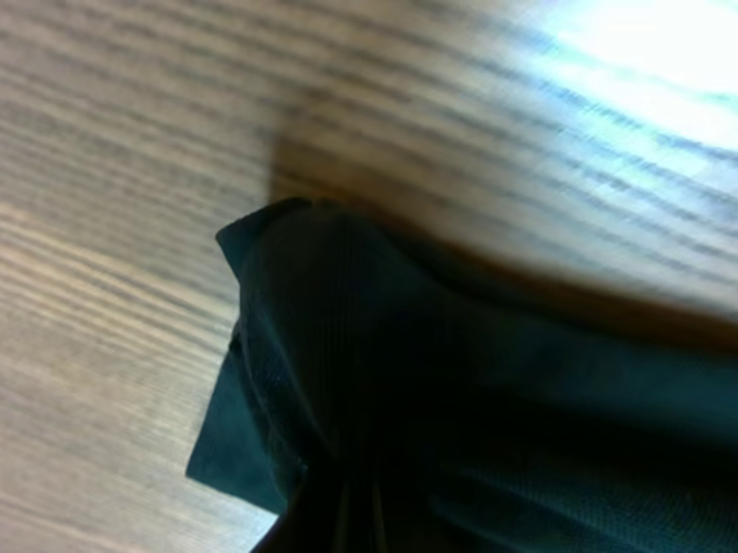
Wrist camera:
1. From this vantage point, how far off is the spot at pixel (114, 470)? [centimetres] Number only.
22.1
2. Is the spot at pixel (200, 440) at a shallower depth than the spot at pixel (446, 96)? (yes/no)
no
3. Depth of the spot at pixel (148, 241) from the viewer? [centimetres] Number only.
16.1
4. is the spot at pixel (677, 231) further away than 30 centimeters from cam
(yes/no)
no
